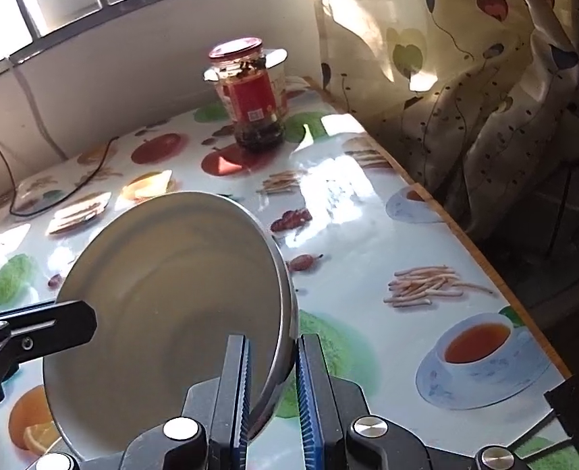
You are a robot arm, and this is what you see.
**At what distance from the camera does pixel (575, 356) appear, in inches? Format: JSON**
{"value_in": 30.0}

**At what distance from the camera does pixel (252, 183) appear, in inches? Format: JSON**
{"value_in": 18.3}

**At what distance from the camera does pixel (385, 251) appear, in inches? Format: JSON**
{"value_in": 13.4}

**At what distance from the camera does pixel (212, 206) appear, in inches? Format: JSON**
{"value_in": 6.2}

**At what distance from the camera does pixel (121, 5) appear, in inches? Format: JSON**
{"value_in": 22.8}

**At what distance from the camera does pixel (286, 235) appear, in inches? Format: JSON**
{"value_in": 15.2}

